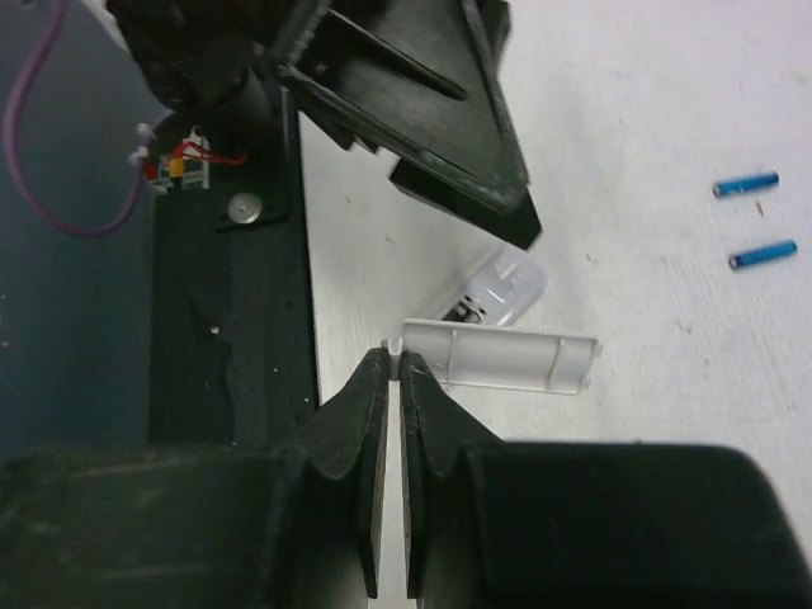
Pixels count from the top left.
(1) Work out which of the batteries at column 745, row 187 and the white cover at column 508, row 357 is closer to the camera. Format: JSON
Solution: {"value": "white cover"}
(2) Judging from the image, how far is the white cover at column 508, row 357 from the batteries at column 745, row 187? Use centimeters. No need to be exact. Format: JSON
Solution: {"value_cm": 34}
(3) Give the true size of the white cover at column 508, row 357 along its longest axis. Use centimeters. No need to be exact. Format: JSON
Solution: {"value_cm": 5}
